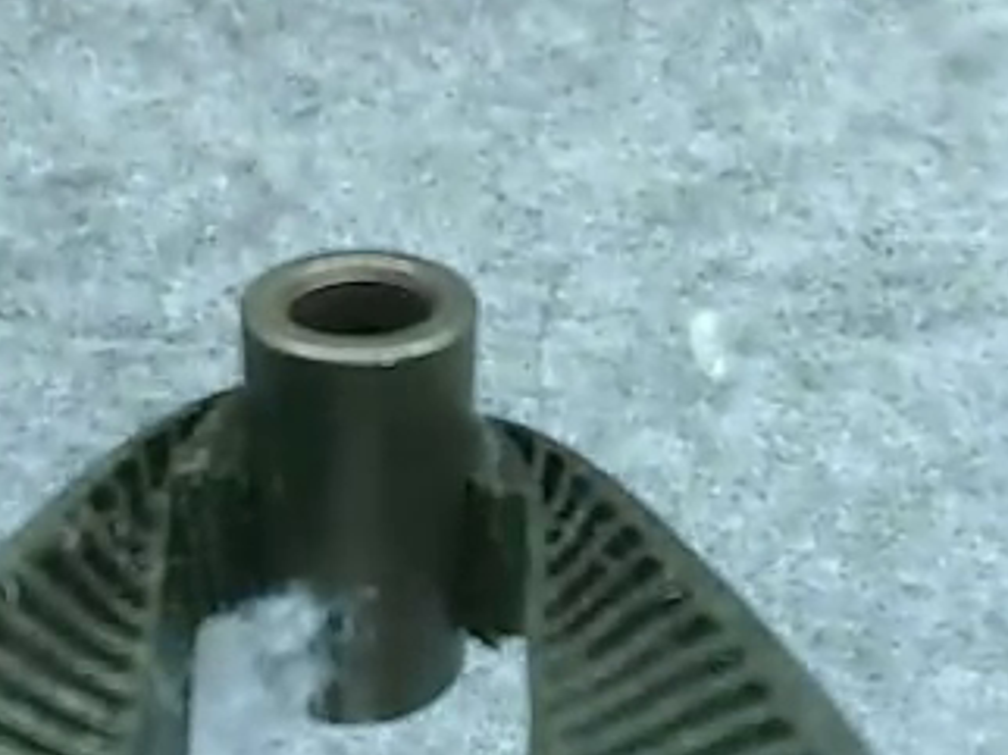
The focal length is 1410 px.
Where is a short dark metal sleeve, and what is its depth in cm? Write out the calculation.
Position in the image: (367, 440)
Endpoints: (347, 255), (398, 716)
Apparent span = √((398 − 347)² + (716 − 255)²) = 464 px
Physical span ≈ 3.8 cm
Distance from the camera = focal length × physical span / apparent span = 1410 × 3.8 / 464 = 11.5 cm
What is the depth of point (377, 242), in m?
0.196
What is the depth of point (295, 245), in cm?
19.6
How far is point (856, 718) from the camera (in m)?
0.174
